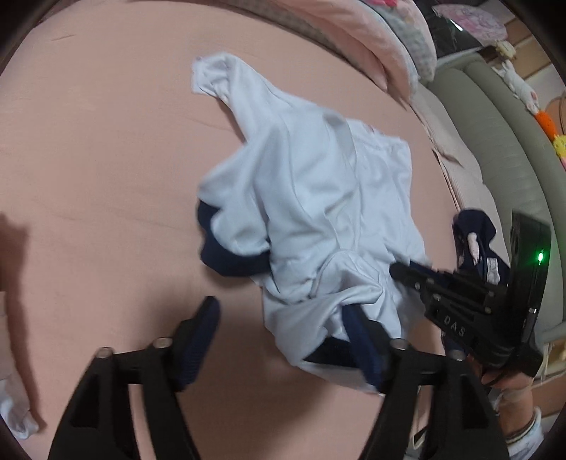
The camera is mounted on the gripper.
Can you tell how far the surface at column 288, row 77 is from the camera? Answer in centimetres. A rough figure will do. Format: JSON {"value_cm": 26}
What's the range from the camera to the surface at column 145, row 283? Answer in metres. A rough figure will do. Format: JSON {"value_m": 0.12}
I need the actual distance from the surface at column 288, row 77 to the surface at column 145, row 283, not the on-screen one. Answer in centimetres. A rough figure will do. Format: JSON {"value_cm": 33}
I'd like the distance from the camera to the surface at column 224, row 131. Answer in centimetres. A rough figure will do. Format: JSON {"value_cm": 18}
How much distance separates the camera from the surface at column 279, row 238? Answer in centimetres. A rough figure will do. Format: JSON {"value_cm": 13}
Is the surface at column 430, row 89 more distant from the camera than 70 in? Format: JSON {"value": false}
